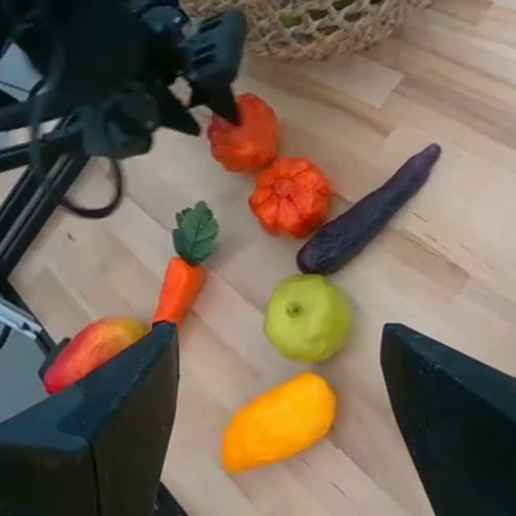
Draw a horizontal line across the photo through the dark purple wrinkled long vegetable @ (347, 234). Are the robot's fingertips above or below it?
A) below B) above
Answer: A
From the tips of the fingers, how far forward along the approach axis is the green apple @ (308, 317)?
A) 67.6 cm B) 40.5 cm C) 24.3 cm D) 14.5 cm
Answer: C
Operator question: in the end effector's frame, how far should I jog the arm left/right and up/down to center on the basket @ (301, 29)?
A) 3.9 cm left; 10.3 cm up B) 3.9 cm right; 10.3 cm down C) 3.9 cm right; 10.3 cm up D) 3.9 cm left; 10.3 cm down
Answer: C
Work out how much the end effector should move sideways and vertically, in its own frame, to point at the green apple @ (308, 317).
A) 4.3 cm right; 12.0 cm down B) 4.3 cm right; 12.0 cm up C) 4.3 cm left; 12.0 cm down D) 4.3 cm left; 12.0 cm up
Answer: A
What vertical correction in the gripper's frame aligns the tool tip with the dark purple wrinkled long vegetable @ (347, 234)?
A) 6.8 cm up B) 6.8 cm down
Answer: B
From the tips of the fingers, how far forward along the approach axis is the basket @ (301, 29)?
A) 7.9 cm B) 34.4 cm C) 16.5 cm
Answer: B
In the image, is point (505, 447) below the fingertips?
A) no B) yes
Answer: B
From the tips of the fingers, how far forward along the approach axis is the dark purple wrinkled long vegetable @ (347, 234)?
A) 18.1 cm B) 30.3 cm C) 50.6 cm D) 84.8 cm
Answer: B
